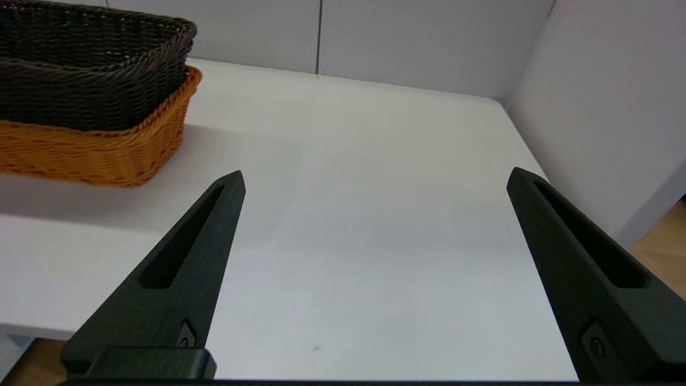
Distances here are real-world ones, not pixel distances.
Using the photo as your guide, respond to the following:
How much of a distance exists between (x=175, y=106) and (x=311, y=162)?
0.551ft

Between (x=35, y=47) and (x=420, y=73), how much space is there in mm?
586

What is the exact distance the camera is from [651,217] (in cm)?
35.0

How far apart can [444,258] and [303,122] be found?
30.1 cm

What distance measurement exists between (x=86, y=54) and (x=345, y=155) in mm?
373

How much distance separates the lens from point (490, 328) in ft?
0.94

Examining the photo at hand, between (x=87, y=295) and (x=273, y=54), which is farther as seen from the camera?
(x=273, y=54)

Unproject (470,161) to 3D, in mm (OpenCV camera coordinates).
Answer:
(180, -48, 488)

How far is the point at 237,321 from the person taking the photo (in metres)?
0.27

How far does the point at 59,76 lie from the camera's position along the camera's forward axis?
294 mm

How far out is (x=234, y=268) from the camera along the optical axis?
307mm

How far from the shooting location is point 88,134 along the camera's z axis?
0.32m

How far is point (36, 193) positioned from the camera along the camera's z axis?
35.5 centimetres

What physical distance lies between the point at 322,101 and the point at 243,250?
0.35 metres

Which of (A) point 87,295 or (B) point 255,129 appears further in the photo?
(B) point 255,129

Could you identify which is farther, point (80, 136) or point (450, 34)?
point (450, 34)

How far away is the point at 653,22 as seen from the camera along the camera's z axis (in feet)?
1.22

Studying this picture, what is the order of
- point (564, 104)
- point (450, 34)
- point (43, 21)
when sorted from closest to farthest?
point (43, 21) → point (564, 104) → point (450, 34)

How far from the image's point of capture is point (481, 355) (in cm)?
26.7

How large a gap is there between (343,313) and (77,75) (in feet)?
0.99

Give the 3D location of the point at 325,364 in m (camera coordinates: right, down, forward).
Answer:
(-0.013, 0.122, 0.250)

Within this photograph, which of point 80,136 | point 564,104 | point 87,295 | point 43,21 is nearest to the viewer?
point 87,295

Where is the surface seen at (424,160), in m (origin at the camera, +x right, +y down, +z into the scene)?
(0.111, -0.048, 0.478)
